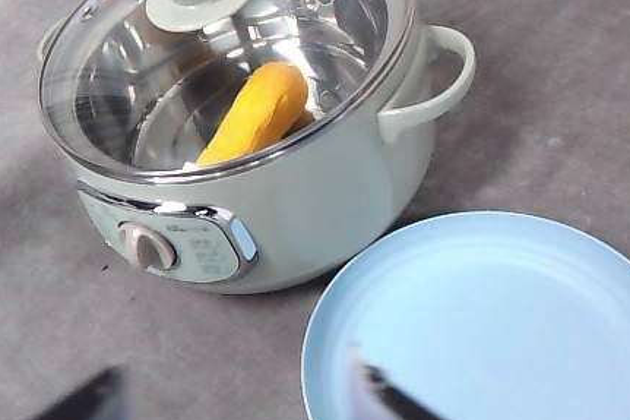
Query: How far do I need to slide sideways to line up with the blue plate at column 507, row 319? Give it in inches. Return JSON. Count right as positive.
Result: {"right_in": 6.2}
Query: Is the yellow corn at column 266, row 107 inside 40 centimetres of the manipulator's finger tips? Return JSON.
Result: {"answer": true}
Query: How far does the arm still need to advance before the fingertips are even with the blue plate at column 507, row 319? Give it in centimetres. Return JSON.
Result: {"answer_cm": 23.0}
